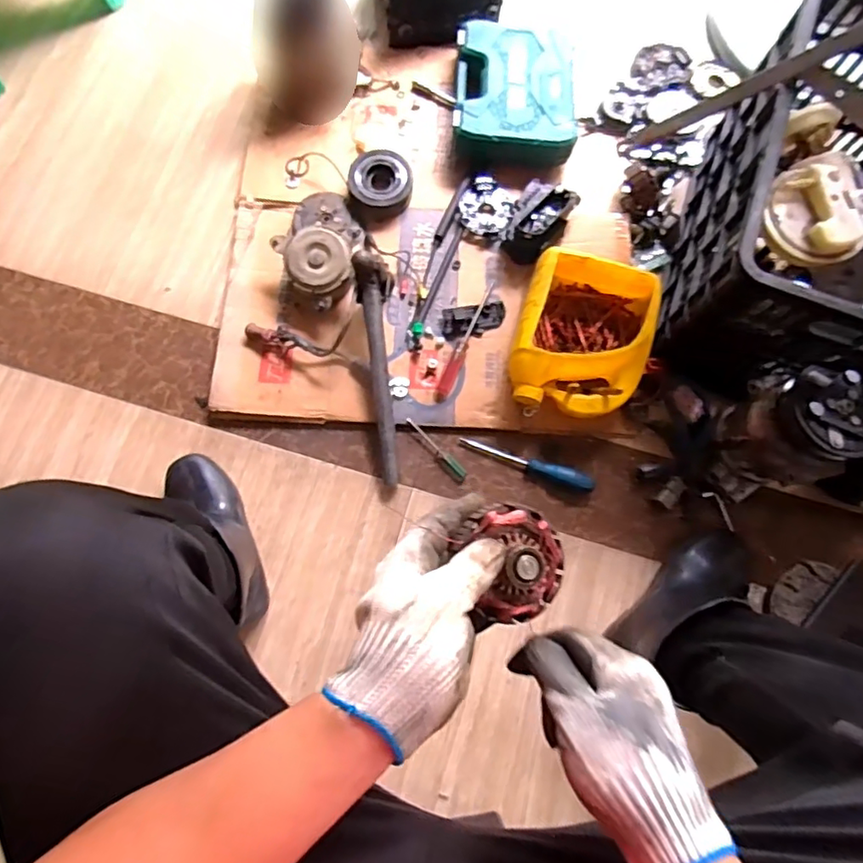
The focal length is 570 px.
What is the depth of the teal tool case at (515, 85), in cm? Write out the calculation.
Opposite edges: (515, 27), (515, 164)
Actual span across the line of sight ≈ 23.1 cm
Span in the image = 164 - 27 = 137 px
Distance from the camera = focal length * actual span / span in the image = 570 * 23.1 / 137 = 96.1 cm
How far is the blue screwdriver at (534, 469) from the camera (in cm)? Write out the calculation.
Opposite edges: (458, 440), (594, 487)
Actual span across the line of sight ≈ 20.9 cm
Span in the image = sqrt((594 - 458)^2 + (487 - 440)^2) = 144 px
Distance from the camera = focal length * actual span / span in the image = 570 * 20.9 / 144 = 82.7 cm
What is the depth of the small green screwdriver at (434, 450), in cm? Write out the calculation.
Opposite edges: (406, 422), (465, 481)
Actual span across the line of sight ≈ 12.3 cm
Span in the image = sqrt((465 - 406)^2 + (481 - 422)^2) = 83 px
Distance from the camera = focal length * actual span / span in the image = 570 * 12.3 / 83 = 84.5 cm
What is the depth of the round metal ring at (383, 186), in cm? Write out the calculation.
Opposite edges: (379, 149), (379, 223)
Actual span across the line of sight ≈ 12.1 cm
Span in the image = 223 - 149 = 74 px
Distance from the camera = focal length * actual span / span in the image = 570 * 12.1 / 74 = 93.2 cm
